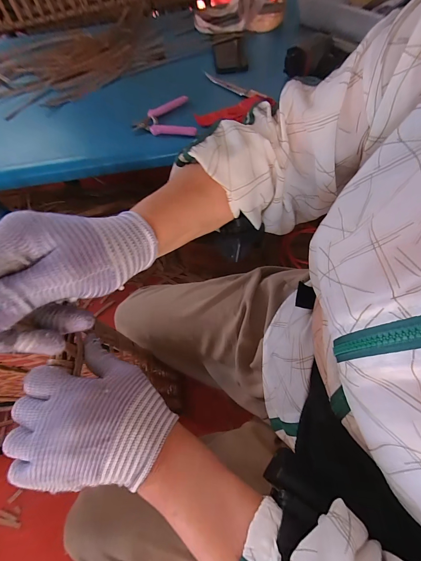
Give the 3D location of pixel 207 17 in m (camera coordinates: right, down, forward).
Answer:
(-0.008, -0.728, 0.750)

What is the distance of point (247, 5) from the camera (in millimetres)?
690

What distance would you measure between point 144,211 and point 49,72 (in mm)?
757

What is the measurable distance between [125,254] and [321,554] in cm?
23.4

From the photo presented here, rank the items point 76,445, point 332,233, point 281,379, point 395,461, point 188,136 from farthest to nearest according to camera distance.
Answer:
point 188,136 → point 281,379 → point 332,233 → point 76,445 → point 395,461

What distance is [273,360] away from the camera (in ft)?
1.158

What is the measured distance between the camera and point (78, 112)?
62.6 cm

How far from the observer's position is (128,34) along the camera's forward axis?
0.725 m

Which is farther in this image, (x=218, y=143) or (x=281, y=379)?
(x=281, y=379)

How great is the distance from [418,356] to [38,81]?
957mm

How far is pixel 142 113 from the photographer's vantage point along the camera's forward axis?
710 mm

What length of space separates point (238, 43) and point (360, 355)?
2.817 ft

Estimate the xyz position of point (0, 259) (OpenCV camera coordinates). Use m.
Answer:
(-0.118, -0.011, 0.147)

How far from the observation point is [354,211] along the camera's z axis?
0.215m

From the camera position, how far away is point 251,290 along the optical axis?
45.7 cm

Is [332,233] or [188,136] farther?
[188,136]

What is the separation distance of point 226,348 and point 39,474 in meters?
0.320

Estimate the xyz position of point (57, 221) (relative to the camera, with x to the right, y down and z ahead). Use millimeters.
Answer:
(-95, -37, 165)

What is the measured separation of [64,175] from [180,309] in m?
0.386

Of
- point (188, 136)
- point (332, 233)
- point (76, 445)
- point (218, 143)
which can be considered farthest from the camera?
point (188, 136)

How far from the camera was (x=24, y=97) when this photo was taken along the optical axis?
0.672 m

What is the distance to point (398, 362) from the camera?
0.476ft

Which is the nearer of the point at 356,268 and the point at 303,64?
the point at 356,268
